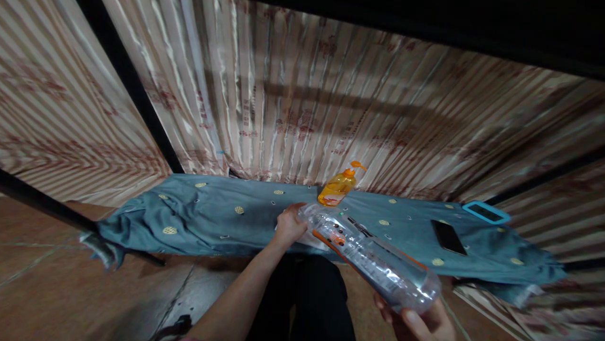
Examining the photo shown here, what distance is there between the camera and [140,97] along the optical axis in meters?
0.42

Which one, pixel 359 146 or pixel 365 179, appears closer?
pixel 359 146

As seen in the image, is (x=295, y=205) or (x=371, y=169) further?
(x=371, y=169)

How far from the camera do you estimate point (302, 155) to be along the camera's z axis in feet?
3.17

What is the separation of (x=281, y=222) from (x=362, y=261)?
0.18 m

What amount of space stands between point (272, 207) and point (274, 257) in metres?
0.29

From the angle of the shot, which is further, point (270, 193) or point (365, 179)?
point (365, 179)

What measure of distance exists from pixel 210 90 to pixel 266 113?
0.28 m

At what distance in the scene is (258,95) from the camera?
0.76m

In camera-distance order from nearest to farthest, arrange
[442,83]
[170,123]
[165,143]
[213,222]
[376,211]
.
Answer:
[213,222]
[165,143]
[376,211]
[442,83]
[170,123]

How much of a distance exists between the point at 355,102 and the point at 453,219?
861 mm

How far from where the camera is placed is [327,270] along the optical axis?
0.40 meters

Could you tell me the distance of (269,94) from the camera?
76.3cm

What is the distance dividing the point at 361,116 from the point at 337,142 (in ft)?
0.70

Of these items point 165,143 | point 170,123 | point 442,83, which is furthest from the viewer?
point 170,123

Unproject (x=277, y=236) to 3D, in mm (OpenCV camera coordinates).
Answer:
(-55, 190, 320)

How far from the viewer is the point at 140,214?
42.4 cm

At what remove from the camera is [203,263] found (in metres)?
0.69

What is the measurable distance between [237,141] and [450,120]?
1252mm

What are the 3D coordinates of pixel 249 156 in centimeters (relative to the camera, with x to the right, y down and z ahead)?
(-34.4, -12.3, 98.7)

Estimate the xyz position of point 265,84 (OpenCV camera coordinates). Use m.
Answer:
(-0.175, -0.536, 0.734)

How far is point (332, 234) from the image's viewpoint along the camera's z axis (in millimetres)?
255

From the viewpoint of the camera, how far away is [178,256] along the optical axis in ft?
2.31
